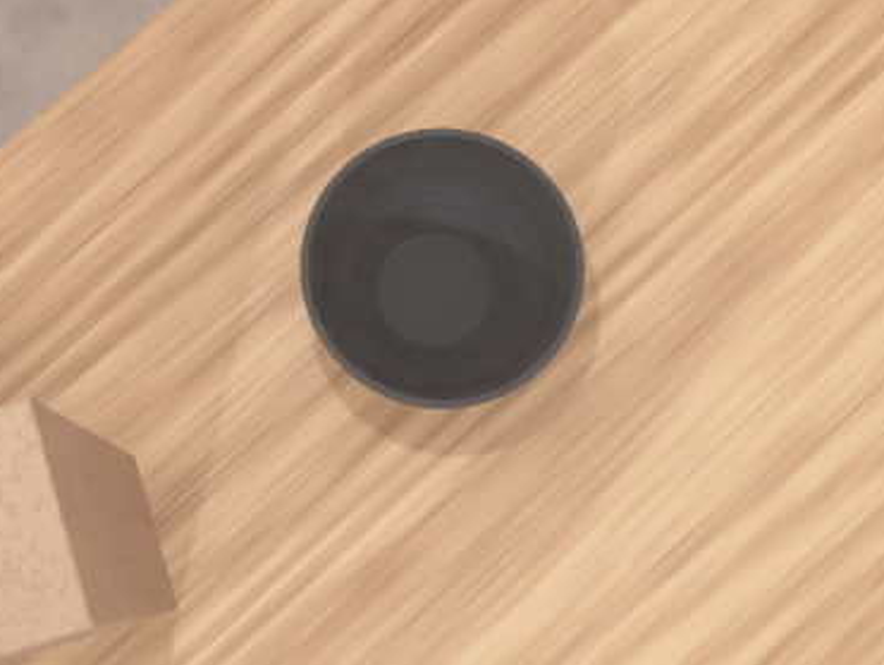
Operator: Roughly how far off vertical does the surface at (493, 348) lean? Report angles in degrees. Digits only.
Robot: 42
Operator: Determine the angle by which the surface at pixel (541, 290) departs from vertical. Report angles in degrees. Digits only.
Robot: 34
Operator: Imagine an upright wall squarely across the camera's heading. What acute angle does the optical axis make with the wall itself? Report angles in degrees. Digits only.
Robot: 9
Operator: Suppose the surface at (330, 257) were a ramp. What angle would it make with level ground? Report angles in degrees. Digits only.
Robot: 60
